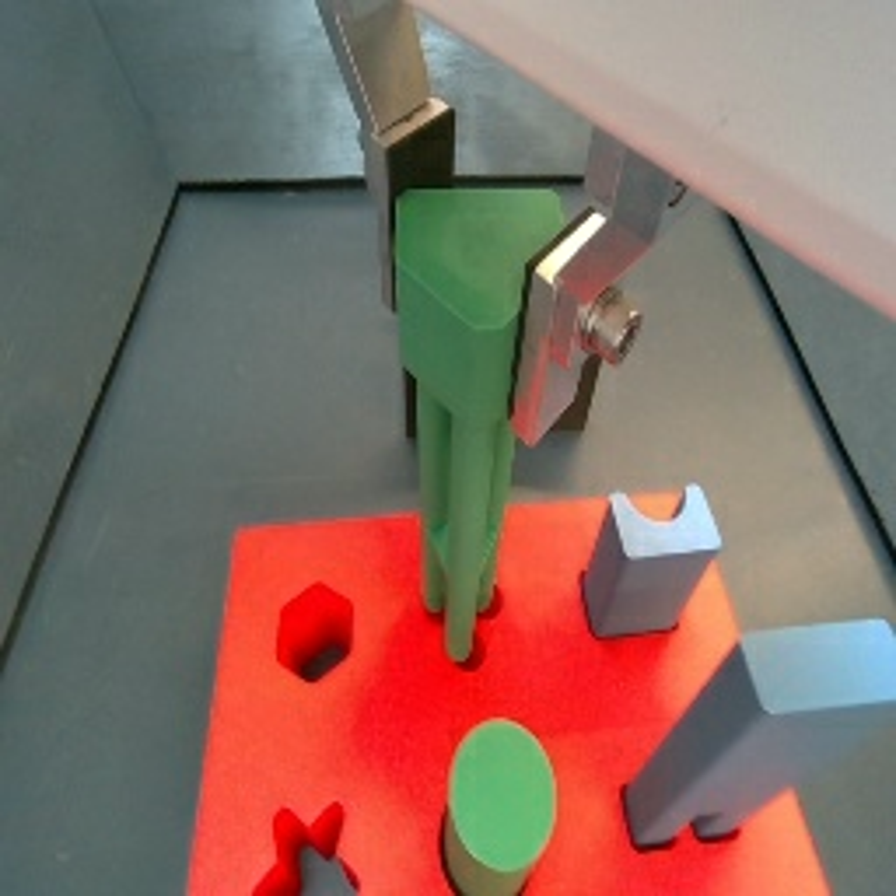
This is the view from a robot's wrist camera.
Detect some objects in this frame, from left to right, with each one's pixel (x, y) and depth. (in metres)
1. red board with holes: [341, 712], 0.225 m
2. green cylinder: [502, 796], 0.164 m
3. gray plastic block: [642, 572], 0.209 m
4. gray plastic block: [782, 705], 0.127 m

